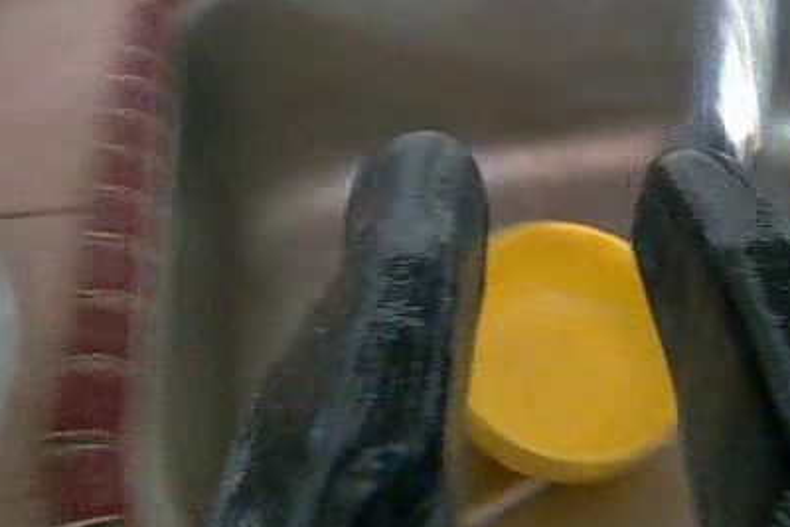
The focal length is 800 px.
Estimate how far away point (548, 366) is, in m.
0.314
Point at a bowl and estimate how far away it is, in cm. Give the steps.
Pixel: (565, 346)
Edge pixels: (572, 222), (572, 484)
Size in pixels = 484 - 222 = 262 px
Actual size ≈ 10.7 cm
Distance = focal length · actual size / size in pixels = 800 · 10.7 / 262 = 32.7 cm
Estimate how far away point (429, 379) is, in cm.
6.0
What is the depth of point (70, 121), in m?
0.244
